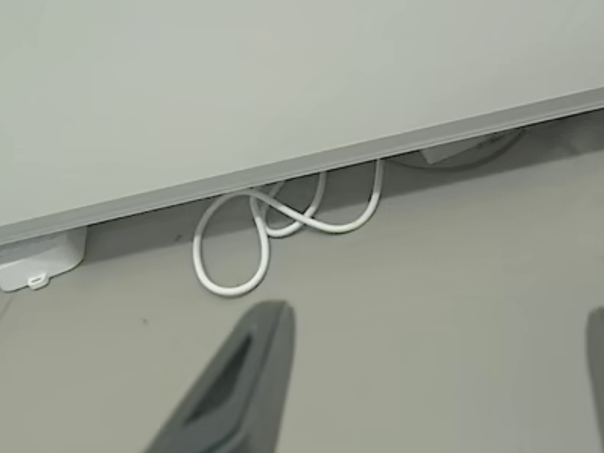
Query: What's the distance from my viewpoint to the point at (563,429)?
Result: 47.9 cm
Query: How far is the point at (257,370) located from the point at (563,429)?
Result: 44.4 cm
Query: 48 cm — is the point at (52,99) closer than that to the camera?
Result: No
